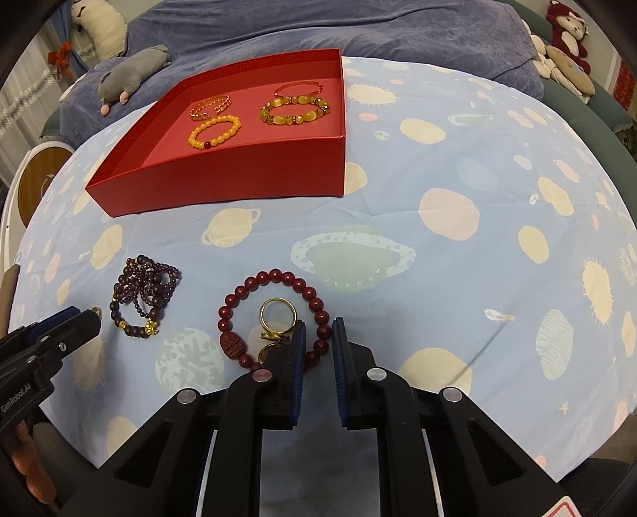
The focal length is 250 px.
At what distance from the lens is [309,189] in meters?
0.16

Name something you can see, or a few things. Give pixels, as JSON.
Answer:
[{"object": "red bead bracelet", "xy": [275, 318]}]

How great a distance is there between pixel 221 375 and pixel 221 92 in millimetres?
375

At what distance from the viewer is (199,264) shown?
153mm

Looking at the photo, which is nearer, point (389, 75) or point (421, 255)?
point (421, 255)

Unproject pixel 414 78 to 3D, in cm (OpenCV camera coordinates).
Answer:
(14.3, -28.6, 27.0)

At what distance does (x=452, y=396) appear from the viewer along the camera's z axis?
0.06m

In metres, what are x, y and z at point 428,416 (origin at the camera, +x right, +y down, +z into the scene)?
(0.035, 0.048, 0.063)

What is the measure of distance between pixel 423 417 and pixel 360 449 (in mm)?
55

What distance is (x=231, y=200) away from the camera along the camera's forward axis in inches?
6.92

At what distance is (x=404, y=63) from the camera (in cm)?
30.9

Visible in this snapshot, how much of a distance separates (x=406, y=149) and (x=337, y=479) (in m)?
0.24

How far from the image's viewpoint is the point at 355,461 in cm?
9.4

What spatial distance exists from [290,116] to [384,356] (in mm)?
225

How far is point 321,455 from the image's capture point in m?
0.10

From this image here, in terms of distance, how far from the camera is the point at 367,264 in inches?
5.59

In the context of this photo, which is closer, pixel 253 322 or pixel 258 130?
pixel 253 322

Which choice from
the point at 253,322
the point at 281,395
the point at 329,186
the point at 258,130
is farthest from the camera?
the point at 258,130
